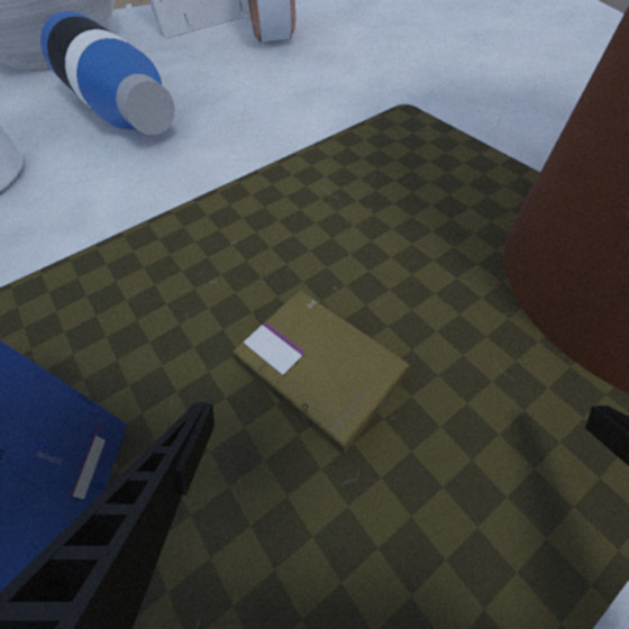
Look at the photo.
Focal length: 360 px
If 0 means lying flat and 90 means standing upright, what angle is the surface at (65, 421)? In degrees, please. 90
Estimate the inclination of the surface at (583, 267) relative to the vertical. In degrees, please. 0
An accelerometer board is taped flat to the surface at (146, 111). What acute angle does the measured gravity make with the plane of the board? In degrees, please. 0
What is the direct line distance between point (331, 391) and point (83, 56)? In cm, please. 25.0
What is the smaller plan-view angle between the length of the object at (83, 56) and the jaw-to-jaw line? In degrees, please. 49
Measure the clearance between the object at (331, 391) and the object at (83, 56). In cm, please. 16.0
